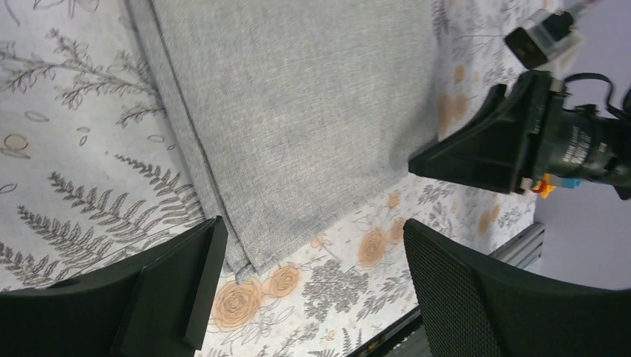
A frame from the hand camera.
Depth-wise, how much farther is the surface at (543, 241) than the surface at (53, 164)? Give it in cm. Number only.
Answer: 55.7
Does the surface at (591, 200) appear closer to the camera than the surface at (573, 308) in this picture?
Answer: nope
Camera-wise, the surface at (528, 251) or the surface at (555, 135), which is closer?
Answer: surface at (555, 135)
need distance the surface at (573, 308) to the surface at (591, 200)
Give it in cm. Number only.
Answer: 76.3
what's the real distance the surface at (578, 257) to the surface at (555, 135)
Give it in cm. Number only.
Answer: 58.4
